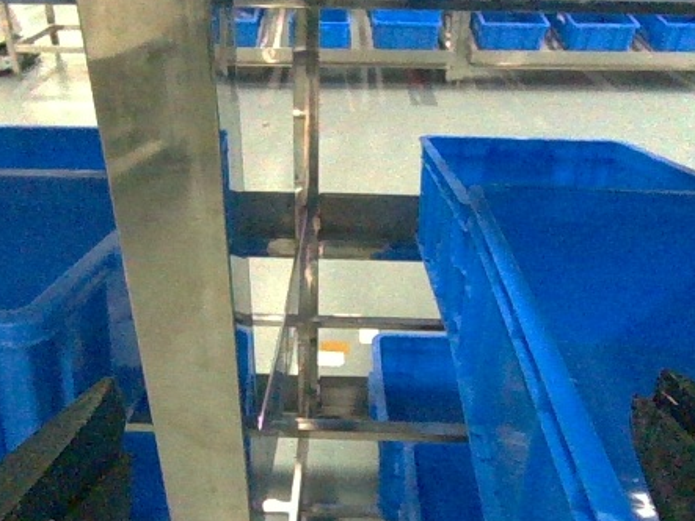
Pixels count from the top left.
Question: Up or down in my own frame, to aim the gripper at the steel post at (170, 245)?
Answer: down

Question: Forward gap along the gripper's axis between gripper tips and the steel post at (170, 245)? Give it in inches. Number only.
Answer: 4.3

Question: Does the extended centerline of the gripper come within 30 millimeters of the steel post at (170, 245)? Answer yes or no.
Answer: no

